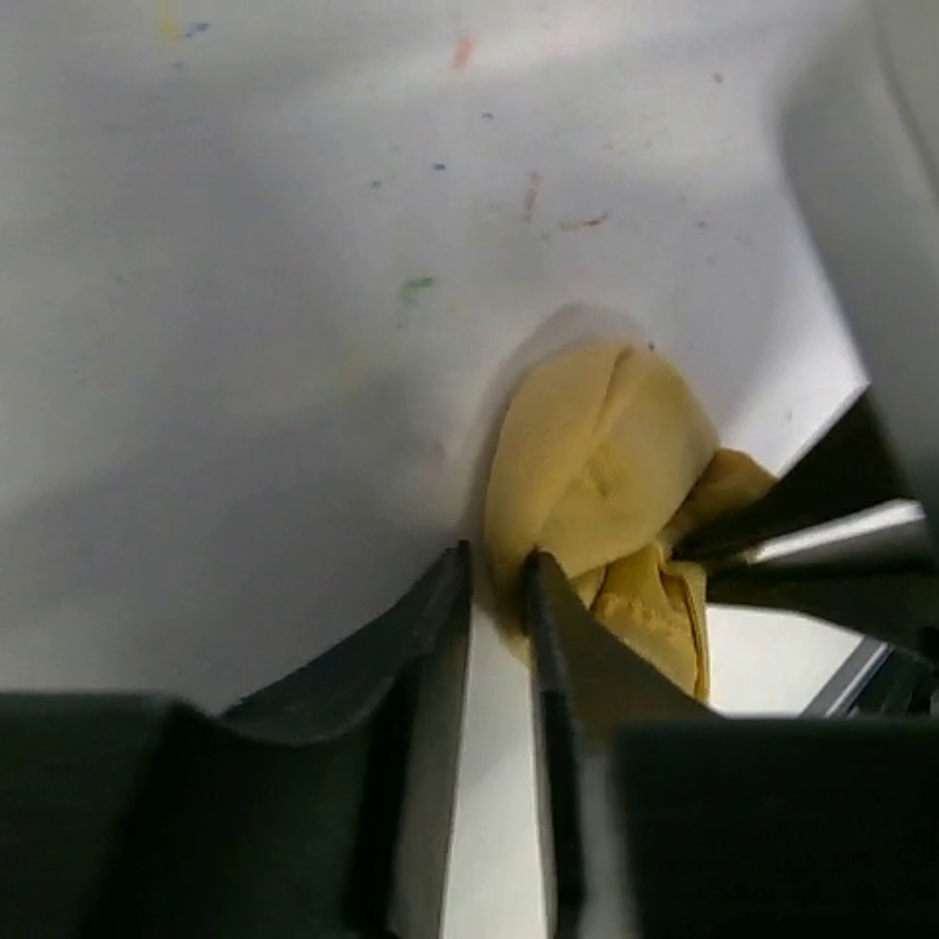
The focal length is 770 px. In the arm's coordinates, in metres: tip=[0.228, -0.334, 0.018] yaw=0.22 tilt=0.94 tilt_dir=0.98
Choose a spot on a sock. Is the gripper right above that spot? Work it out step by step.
Sock: at (605, 466)
Where the gripper would land: (496, 565)
Gap right in the image ≈ 0.025 m
Gap up in the image ≈ 0.017 m
Image right, in the arm's axes = (cos(yaw), sin(yaw)) = (cos(0.22), sin(0.22)) = (0.976, 0.218)
Image up, in the arm's axes = (-sin(yaw), cos(yaw)) = (-0.218, 0.976)
Move = gap right × image right + gap up × image up = 0.025 × (0.976, 0.218) + 0.017 × (-0.218, 0.976) = (0.021, 0.022) m
Target = tip + move = (0.228, -0.334) + (0.021, 0.022) = (0.249, -0.312) m
Length of the move = √(0.021² + 0.022²) = 0.030 m
Lined up (within 0.02 m)? 0.030 ≥ 0.02, so no
